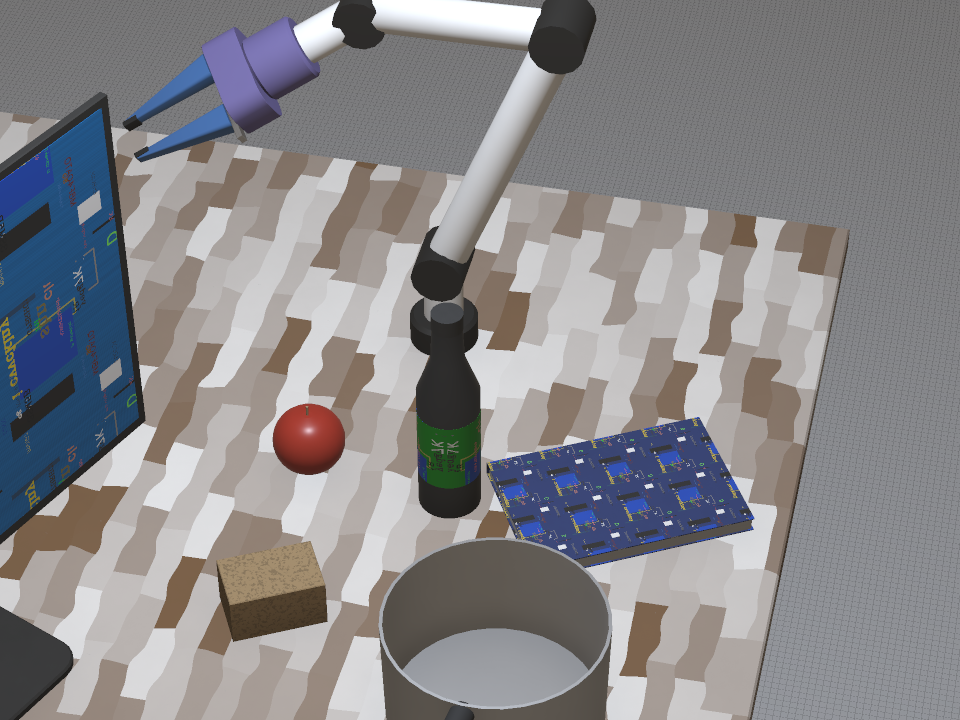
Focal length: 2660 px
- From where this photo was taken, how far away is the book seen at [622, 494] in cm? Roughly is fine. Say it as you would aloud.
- Two hundred fifty-three centimetres
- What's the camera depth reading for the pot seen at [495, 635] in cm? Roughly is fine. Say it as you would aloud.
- Two hundred forty-one centimetres
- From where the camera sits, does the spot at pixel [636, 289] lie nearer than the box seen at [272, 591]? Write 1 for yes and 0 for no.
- 0
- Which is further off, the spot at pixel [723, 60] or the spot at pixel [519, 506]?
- The spot at pixel [723, 60]
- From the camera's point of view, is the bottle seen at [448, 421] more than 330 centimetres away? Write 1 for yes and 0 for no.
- 0
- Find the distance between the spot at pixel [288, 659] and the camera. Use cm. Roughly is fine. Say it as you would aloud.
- Two hundred forty centimetres
